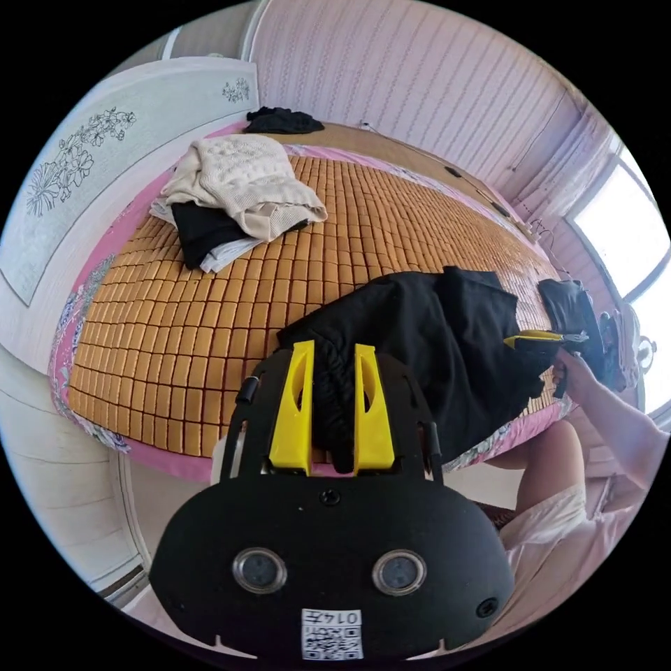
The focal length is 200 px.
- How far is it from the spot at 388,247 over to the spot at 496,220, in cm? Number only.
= 98.1
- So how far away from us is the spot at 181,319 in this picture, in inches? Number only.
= 8.9
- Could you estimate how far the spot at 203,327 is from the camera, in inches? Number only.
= 9.0
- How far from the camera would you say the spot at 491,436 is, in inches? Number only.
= 10.5
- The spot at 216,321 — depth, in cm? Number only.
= 23.9
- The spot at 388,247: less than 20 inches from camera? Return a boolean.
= true
